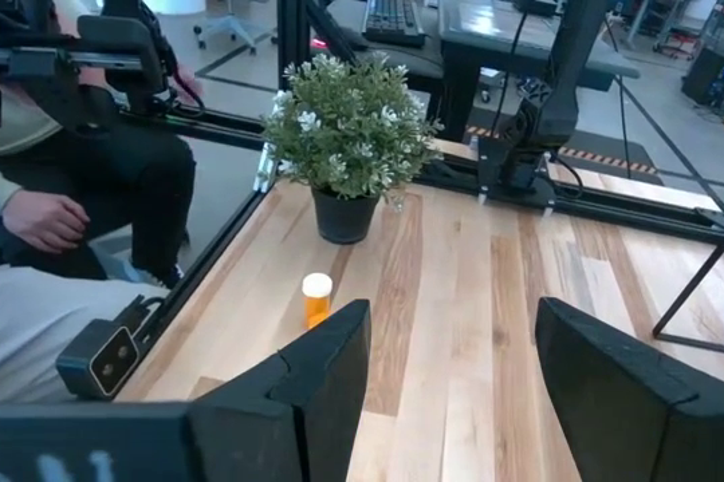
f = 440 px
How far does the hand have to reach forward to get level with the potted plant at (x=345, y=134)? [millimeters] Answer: Something like 357 millimeters.
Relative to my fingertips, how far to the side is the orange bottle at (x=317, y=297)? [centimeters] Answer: Looks like 10.2 centimeters left.
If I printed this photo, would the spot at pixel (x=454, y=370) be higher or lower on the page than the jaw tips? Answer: The spot at pixel (x=454, y=370) is lower in the photo.
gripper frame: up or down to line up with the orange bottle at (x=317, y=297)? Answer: You'd move down.
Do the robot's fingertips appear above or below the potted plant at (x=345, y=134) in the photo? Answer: In the photo, the robot's fingertips are below the potted plant at (x=345, y=134).
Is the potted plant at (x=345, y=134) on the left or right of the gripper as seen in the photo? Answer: I'm going with left.
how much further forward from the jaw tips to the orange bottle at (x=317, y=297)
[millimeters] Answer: 269 millimeters in the pointing direction.
